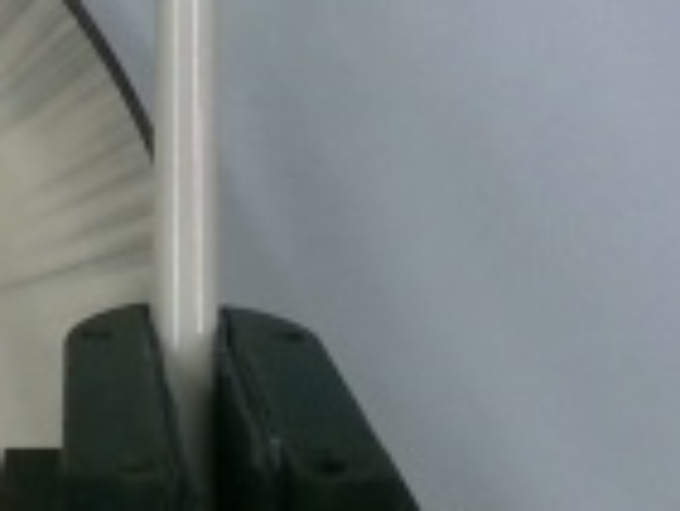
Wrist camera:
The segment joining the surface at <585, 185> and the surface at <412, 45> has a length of 3 centimeters.
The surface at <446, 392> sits 16 centimeters from the camera.
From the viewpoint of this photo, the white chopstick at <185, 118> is 10 centimeters away.
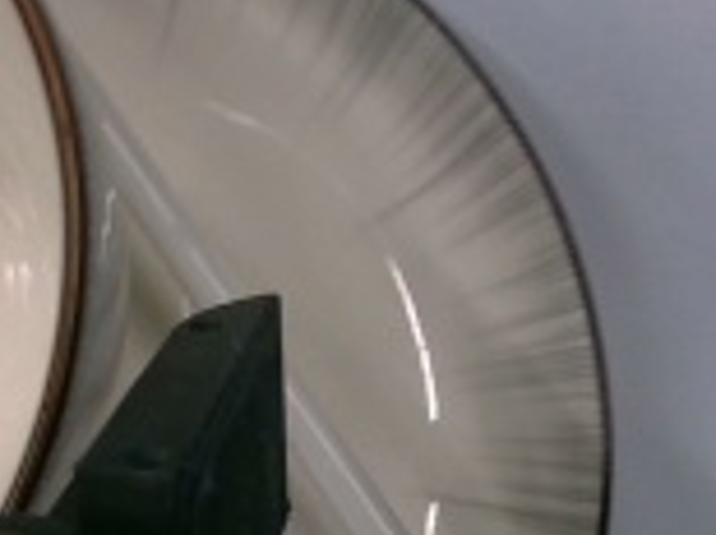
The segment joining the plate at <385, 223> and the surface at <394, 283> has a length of 1 centimeter.
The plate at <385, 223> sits 16 centimeters from the camera.
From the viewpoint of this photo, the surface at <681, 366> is 17 centimeters away.
